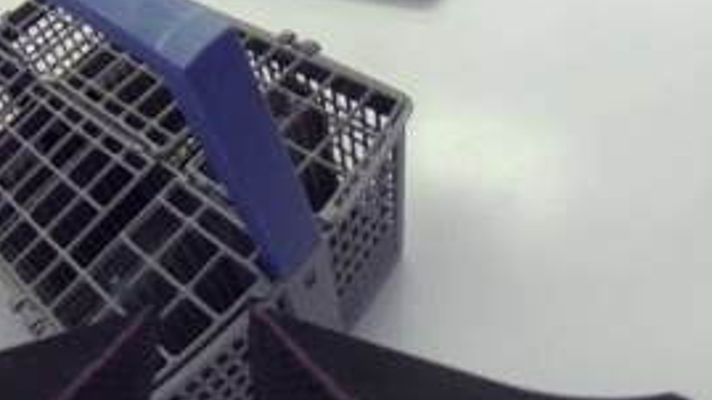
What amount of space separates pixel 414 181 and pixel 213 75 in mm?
227

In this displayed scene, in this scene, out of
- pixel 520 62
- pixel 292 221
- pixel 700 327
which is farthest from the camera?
pixel 520 62

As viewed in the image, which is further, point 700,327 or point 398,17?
point 398,17

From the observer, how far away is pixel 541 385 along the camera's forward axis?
0.279 meters

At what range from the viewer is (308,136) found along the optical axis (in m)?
0.237

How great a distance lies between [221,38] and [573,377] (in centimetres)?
24.2

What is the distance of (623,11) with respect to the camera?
408mm

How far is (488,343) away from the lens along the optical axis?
0.293 m

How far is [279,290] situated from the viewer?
19.7 centimetres

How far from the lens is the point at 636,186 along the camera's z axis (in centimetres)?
33.2

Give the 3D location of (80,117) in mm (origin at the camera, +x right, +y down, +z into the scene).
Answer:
(-118, -36, 238)

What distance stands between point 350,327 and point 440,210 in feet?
0.276

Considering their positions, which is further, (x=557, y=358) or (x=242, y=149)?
(x=557, y=358)

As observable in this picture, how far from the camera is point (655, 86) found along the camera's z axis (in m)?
0.370

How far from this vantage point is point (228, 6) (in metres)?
0.443

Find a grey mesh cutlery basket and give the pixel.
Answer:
(67, 168)

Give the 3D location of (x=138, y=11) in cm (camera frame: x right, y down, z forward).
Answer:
(-4.8, -4.3, 12.5)

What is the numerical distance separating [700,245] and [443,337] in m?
0.164
